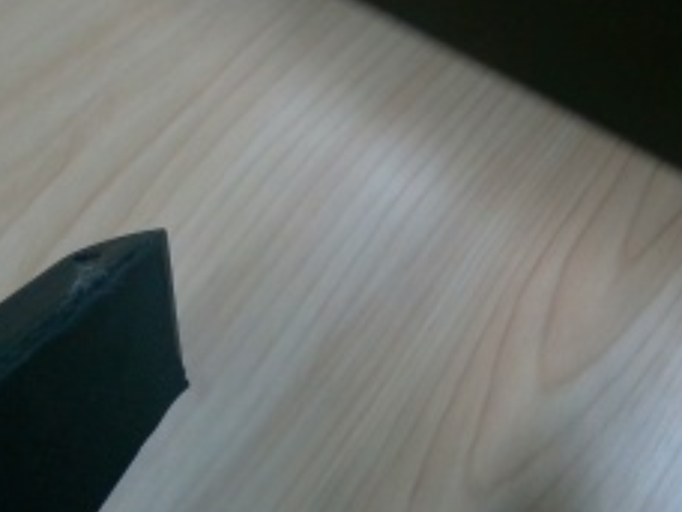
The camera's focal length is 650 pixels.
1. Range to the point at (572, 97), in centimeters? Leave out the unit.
17.0
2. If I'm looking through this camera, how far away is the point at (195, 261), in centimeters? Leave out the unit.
16.3
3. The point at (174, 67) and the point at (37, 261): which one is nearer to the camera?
point at (37, 261)
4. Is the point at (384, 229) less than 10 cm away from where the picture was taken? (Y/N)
N.
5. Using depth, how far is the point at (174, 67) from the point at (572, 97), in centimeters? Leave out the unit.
11.4
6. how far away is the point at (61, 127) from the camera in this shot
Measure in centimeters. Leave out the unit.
18.7
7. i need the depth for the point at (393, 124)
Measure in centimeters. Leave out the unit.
17.9
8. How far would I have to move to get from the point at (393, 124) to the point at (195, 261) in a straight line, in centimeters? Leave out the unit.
6.4
